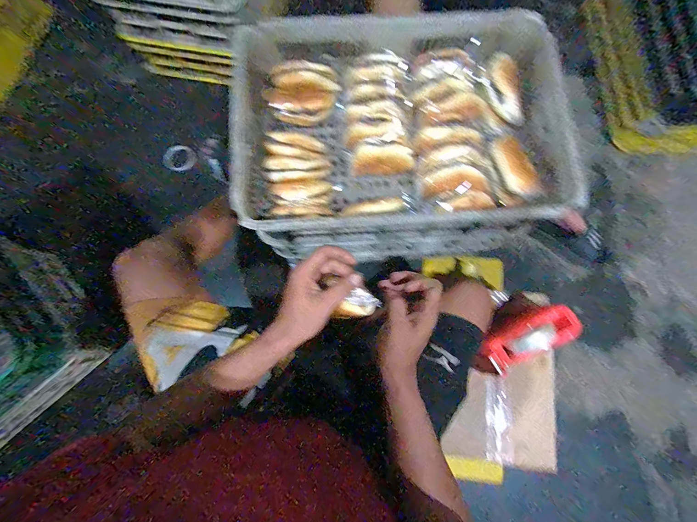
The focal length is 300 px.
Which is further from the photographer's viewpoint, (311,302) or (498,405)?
(498,405)

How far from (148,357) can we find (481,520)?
801 mm

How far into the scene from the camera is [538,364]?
0.623 metres

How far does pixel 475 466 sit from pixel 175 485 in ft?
1.849

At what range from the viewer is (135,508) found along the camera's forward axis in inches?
12.31

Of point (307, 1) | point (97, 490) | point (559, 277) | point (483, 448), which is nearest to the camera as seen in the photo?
point (97, 490)

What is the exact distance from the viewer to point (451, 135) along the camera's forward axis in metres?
0.615

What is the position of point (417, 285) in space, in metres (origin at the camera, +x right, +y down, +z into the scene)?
(0.085, 0.031, 0.362)

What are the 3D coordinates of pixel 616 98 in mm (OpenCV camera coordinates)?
(829, -501, 912)

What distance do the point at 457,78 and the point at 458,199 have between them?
26.7 centimetres

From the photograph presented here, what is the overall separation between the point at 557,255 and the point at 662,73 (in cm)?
55.6

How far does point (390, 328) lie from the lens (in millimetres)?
355

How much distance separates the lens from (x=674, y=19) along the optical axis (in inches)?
30.03

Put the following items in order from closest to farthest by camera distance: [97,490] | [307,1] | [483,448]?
[97,490], [307,1], [483,448]

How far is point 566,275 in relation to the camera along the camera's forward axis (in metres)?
0.948

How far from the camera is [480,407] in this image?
25.36 inches

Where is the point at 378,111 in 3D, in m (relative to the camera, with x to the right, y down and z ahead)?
(0.061, -0.310, 0.610)

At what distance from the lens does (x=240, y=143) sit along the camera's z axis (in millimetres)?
548

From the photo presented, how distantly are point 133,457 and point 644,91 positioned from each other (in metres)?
1.421

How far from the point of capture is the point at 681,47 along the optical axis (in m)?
0.779

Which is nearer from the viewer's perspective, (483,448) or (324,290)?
(324,290)

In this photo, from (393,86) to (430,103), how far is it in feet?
0.281

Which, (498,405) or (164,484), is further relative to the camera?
(498,405)
